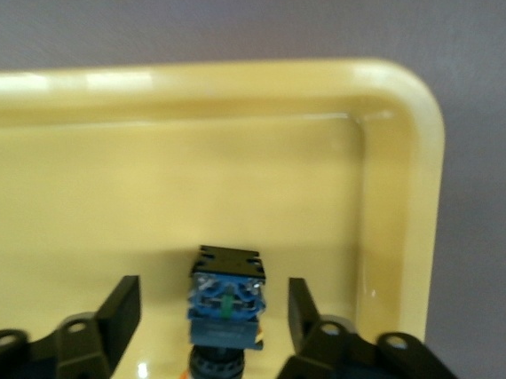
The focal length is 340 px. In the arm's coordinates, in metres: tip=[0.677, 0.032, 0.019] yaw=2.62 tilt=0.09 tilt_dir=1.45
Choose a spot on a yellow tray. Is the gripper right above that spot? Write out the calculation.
Yellow tray: pixel (96, 177)
Where the gripper would land: (216, 292)
Error right in the image ≈ -0.060 m
Error up in the image ≈ 0.052 m
Image right, in the arm's axes = (cos(yaw), sin(yaw)) = (cos(2.62), sin(2.62)) = (-0.867, 0.498)
Image up, in the arm's axes = (-sin(yaw), cos(yaw)) = (-0.498, -0.867)
Move = error right × image right + error up × image up = -0.060 × (-0.867, 0.498) + 0.052 × (-0.498, -0.867) = (0.026, -0.075) m
Target = tip + move = (0.677, 0.032) + (0.026, -0.075) = (0.703, -0.043) m
Distance to move = √(0.026² + (-0.075)²) = 0.079 m
Lined up (within 0.02 m)? 0.079 ≥ 0.02, so no
